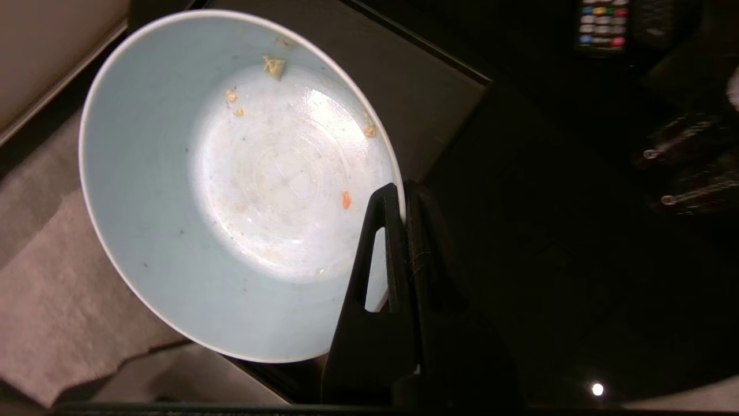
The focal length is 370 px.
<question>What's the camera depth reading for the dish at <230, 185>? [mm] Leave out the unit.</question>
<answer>188</answer>
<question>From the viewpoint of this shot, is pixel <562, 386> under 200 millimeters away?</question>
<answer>No</answer>
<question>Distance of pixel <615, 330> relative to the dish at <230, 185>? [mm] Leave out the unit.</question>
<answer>355</answer>
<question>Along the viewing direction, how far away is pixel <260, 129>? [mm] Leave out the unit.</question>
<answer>179</answer>
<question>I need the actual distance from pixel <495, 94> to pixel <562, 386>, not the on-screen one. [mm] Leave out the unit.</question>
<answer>293</answer>
